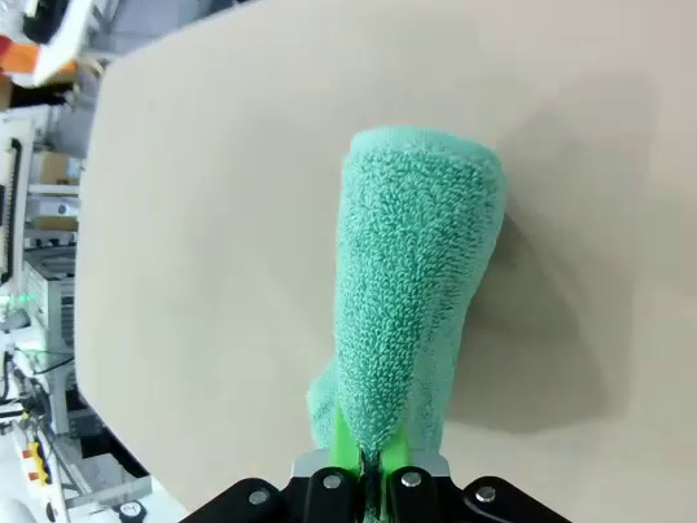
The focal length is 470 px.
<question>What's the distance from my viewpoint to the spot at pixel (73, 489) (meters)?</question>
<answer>Roughly 1.67 meters from the viewpoint.</answer>
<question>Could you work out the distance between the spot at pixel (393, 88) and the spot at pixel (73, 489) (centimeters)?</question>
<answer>Best guess: 217 centimeters.</answer>
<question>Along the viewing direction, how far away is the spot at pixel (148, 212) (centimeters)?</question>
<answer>Its depth is about 56 centimeters.</answer>
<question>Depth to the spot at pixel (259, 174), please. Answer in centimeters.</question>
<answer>Estimated at 41 centimeters.</answer>
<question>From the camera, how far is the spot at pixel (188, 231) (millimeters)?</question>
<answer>Maybe 488 millimeters.</answer>
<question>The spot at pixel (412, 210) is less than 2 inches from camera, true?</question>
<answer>No.</answer>
